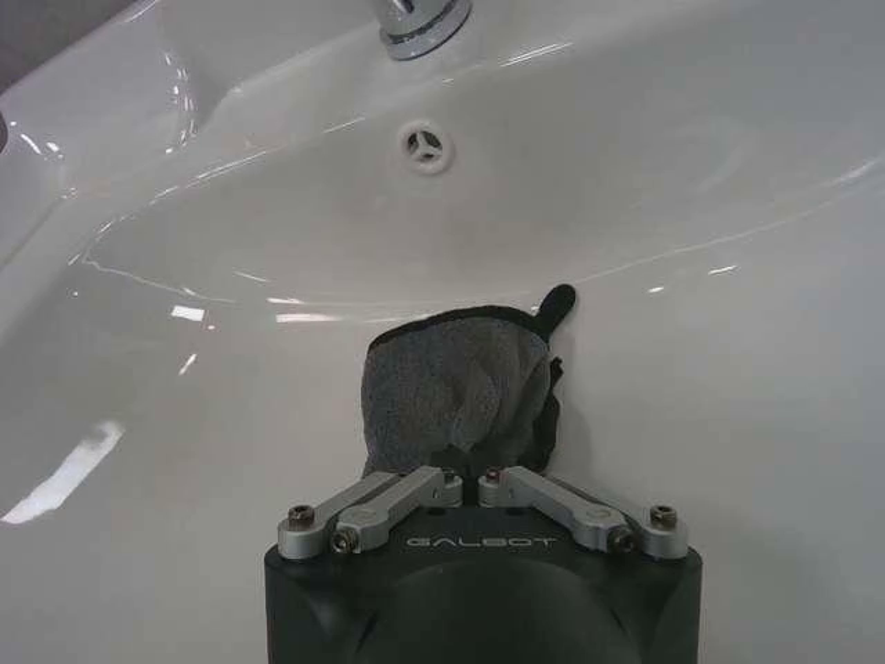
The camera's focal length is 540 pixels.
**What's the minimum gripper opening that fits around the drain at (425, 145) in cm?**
about 2.7 centimetres

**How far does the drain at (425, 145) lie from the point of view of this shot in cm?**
about 26.6 centimetres

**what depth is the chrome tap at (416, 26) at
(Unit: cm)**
about 26.4 centimetres

